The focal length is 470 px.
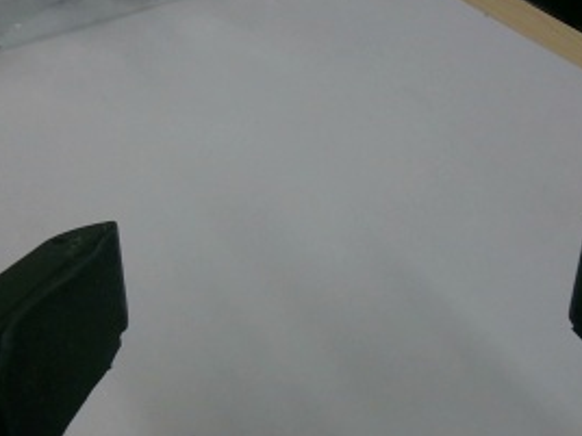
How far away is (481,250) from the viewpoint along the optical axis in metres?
0.23

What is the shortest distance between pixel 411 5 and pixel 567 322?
27.6 centimetres

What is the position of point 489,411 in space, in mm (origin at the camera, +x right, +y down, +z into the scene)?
(80, 78, 187)

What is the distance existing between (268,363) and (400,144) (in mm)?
151

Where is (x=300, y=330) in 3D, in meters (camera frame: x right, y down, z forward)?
(0.004, 0.048, 0.202)

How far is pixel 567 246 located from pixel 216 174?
0.19 metres

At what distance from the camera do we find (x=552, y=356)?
203 mm

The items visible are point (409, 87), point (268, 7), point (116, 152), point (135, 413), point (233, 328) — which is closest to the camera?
point (135, 413)

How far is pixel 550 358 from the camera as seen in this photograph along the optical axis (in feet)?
0.66

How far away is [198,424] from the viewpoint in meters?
0.18

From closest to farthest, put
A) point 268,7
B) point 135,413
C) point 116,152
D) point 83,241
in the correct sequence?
point 83,241, point 135,413, point 116,152, point 268,7

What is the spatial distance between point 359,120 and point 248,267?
0.12 metres

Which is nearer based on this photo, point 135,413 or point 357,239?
point 135,413

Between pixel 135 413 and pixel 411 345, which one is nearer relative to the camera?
pixel 135 413

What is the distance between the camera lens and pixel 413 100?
30.1 centimetres

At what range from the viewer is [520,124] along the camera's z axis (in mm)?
295

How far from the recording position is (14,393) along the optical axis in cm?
6.0

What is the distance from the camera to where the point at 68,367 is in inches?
2.82

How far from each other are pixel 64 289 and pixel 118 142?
20.6 cm

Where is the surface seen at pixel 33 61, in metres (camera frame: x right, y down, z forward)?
(-0.159, -0.097, 0.296)

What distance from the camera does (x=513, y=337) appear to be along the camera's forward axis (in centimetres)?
20.7

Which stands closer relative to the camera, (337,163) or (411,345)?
(411,345)

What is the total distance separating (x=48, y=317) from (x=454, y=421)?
16.6cm
